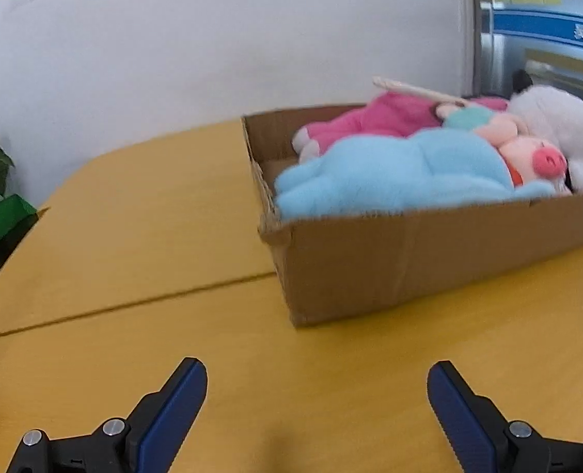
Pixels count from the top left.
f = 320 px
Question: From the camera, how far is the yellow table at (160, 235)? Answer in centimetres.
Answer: approx. 34cm

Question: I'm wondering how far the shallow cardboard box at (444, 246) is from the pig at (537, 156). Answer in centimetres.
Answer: approx. 14cm

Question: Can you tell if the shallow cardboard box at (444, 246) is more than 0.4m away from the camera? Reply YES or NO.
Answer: NO

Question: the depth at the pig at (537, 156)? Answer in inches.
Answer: approx. 8in

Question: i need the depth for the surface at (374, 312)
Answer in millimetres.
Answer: approx. 218mm

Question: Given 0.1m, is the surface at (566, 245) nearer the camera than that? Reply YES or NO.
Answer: NO

